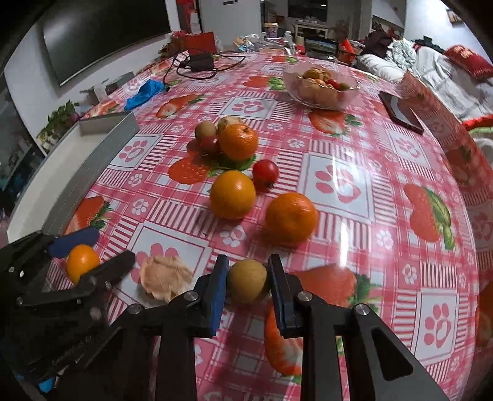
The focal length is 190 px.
Prompt: Someone wants to drag the fruit @ column 247, row 276 to the phone. Do they drag it right or left in the picture?
Response: right

Prompt: In terms of width, is the orange @ column 231, row 195 larger than 2 in?
Response: nope

Prompt: With the orange @ column 231, row 195 as the fixed target, is the phone moved down or up in the image?
Response: down

Prompt: In the wrist camera image, does the blue cloth @ column 153, row 87 need to be moved right or left to be at the orange @ column 231, row 195?
Response: right

Prompt: In camera depth, does carrying the phone to the fruit @ column 247, row 276 take it farther from the lens or closer to the lens?
Response: closer

